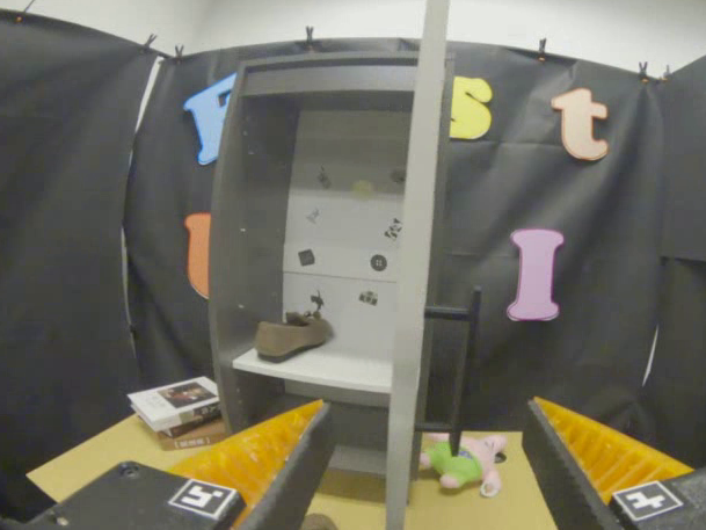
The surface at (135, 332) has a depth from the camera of 1251 mm.
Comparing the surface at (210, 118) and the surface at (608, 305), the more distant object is the surface at (210, 118).
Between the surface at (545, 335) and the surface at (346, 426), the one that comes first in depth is the surface at (346, 426).
